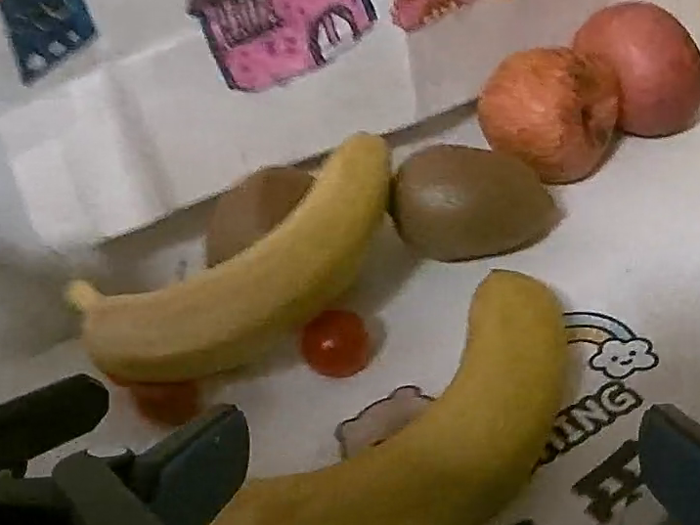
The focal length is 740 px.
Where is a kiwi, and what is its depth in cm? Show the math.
Location: (459, 203)
Edge pixels: (474, 148), (474, 258)
Span in the image = 258 - 148 = 110 px
True span ≈ 4.5 cm
Distance = focal length × true span / span in the image = 740 × 4.5 / 110 = 30.3 cm
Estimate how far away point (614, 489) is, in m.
0.21
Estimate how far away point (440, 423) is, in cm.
21.0
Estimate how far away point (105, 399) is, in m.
0.18
